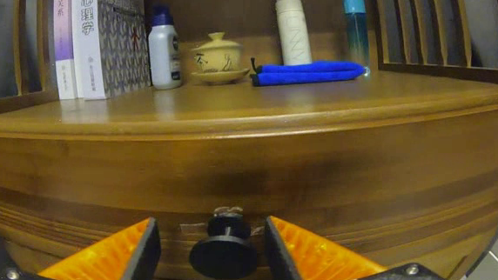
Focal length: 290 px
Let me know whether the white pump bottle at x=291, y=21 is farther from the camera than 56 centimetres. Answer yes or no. No
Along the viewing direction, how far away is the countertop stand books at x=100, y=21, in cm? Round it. That's 29 centimetres.
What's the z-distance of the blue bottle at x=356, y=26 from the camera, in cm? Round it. Around 38 centimetres.
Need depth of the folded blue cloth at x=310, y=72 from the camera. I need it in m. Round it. Around 0.33 metres.
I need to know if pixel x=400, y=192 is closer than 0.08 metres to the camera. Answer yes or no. No
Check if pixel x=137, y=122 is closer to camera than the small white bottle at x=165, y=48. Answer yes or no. Yes
